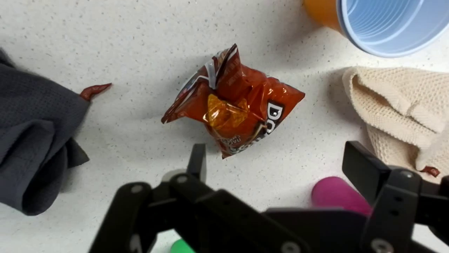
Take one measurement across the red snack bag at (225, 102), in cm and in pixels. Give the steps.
True size ≈ 10.2 cm
Edges: (190, 77), (269, 134)
Size in the image = √((269 − 190)² + (134 − 77)²) = 97 px
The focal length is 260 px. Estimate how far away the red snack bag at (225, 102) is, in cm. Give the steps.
Depth = focal length × true size / size in the image = 260 × 10.2 / 97 = 27.3 cm
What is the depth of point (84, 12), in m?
0.274
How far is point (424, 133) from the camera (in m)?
0.314
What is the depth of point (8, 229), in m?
0.387
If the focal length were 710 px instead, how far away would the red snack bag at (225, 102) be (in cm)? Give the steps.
Depth = focal length × true size / size in the image = 710 × 10.2 / 97 = 74.7 cm
